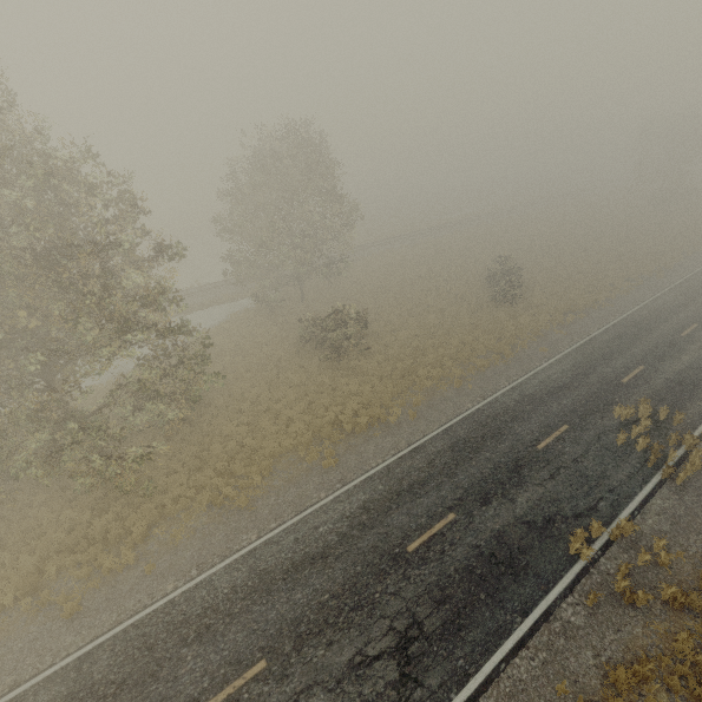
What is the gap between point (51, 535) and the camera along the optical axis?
47.5 feet

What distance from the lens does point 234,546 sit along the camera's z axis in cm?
1358

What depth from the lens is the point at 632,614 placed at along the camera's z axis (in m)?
10.5

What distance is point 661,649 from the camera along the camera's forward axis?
9.72m

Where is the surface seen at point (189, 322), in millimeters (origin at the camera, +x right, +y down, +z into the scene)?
(-6631, -1146, 15589)

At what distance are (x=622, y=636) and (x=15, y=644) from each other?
1770 cm

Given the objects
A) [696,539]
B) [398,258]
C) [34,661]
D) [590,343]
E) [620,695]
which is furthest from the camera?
[398,258]

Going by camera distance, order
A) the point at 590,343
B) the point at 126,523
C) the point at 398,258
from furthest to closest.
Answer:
1. the point at 398,258
2. the point at 590,343
3. the point at 126,523

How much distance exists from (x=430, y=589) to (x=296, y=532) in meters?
4.99

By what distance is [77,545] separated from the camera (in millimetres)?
14327

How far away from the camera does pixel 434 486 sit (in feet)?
48.3

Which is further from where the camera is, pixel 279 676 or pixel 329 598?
pixel 329 598

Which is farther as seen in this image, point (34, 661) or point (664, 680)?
point (34, 661)

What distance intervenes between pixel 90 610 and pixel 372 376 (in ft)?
51.5

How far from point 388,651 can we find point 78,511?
1348 cm

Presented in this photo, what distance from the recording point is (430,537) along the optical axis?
506 inches

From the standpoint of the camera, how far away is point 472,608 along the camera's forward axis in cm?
1084

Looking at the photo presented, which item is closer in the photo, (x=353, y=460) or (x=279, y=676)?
(x=279, y=676)

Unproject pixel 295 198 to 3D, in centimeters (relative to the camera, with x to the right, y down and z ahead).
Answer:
(-398, -1089, 2734)

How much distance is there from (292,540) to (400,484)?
465cm

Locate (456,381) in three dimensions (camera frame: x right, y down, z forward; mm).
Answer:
(5784, 1709, 20707)

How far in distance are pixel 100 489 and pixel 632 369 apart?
26974mm
